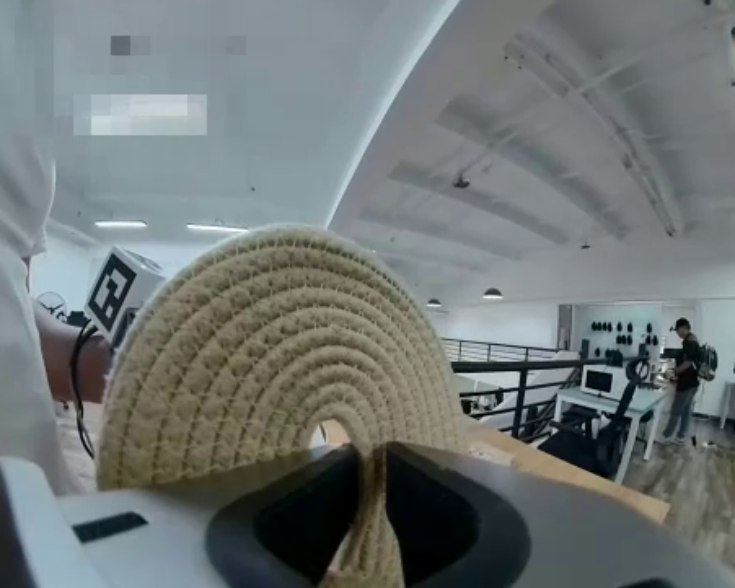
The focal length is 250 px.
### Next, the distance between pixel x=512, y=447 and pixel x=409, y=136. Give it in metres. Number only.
1.50

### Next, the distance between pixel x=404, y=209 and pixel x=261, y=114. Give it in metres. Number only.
3.18

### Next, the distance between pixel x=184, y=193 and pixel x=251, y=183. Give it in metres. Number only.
1.51

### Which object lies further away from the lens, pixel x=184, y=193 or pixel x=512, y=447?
pixel x=184, y=193

